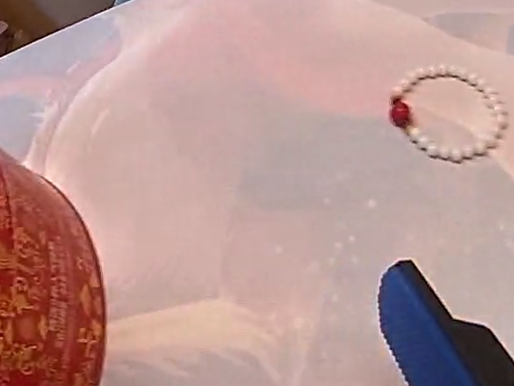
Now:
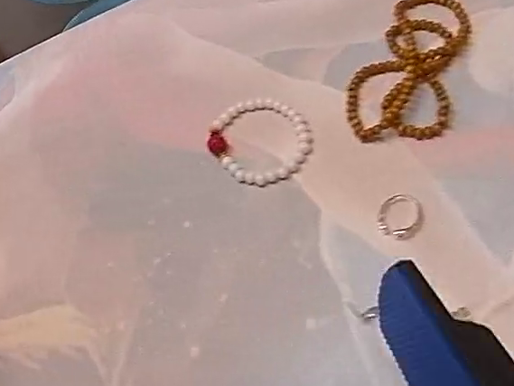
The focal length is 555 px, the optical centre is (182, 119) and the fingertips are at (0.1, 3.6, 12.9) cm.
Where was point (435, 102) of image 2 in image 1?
out of view
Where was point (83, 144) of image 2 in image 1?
[225, 107]
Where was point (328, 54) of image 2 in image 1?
[506, 22]
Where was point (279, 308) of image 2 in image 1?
[488, 300]
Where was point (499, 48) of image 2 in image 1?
out of view
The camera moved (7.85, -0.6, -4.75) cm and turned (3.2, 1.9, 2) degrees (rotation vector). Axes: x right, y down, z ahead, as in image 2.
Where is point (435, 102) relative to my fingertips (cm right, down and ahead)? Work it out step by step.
In image 1: out of view, so can't triangulate
Depth ~ 26.2 cm
Right of the camera ~ 12.9 cm
Down from the camera ~ -0.9 cm
Offset = (right, down, depth) - fingertips = (12.9, -0.9, 26.2) - (0.1, 3.6, 12.9) = (12.8, -4.5, 13.3) cm
Is that point where the fingertips would close? no
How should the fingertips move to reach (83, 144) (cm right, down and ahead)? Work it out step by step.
In image 1: (225, 107)
Lens distortion: small
Corrected for the turn = (225, 107) rotated by (-3.2, -1.9, -2) degrees = (207, 137)
Shift in x = 207 - 83 = 124 px
Pixels from centre = 207 - 182 = 25 px
Depth = (focal length * move right - pixels from centre * move ahead) / shift = (555 * 7.85 - 25 * (-4.75)) / 124 = (4356.75 - (-118.75)) / 124 = 4475.5 / 124 = 36.1 cm
Right of the camera = (x - centre x) * depth / focal length = (83 - 182) * 36.1 / 555 = -6.4 cm
Down from the camera = (y - centre y) * depth / focal length = (144 - 119) * 36.1 / 555 = 1.6 cm
Offset = (right, down, depth) - fingertips = (-6.4, 1.6, 36.1) - (0.1, 3.6, 12.9) = (-6.5, -2.0, 23.2) cm
Is that point where the fingertips would close? no
